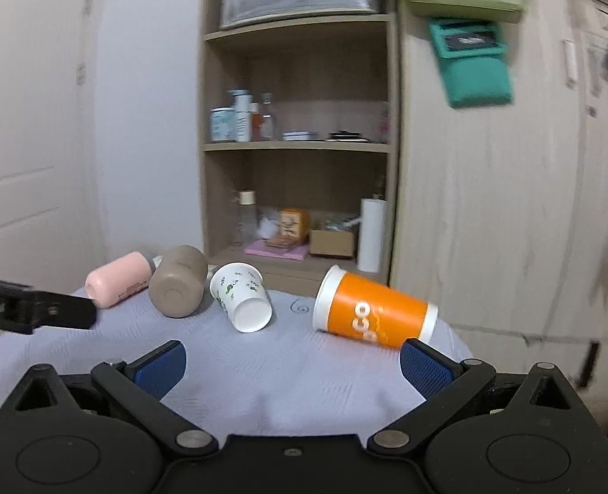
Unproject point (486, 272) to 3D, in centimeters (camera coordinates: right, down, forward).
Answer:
(37.8, 4.8, 61.8)

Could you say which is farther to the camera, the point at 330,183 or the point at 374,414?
the point at 330,183

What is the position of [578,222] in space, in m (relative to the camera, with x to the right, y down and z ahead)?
(0.569, -0.062, 0.518)

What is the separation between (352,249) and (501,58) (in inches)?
23.52

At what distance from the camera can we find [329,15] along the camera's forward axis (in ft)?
2.03

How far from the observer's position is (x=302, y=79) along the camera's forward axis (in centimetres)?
94.4

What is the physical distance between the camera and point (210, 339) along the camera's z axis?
38.6 centimetres

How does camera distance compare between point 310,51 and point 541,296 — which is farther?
point 310,51

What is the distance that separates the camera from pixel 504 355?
64.9cm

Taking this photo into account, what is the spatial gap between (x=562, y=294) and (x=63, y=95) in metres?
1.85

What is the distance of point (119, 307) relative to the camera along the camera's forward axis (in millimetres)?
445

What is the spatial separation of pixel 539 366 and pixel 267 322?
36.1 cm

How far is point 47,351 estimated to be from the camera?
318 millimetres

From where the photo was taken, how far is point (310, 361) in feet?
1.16

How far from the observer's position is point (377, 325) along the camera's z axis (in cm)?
35.6

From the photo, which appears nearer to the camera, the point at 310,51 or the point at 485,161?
the point at 485,161

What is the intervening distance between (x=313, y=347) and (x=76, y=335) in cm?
32.0

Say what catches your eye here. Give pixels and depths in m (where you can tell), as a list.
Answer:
- orange paper cup [374,312]: 0.358 m
- pale patterned cloth [278,360]: 0.355 m
- white door [14,136]
- pink cup [118,285]: 0.439 m
- taupe cup [177,287]: 0.408 m
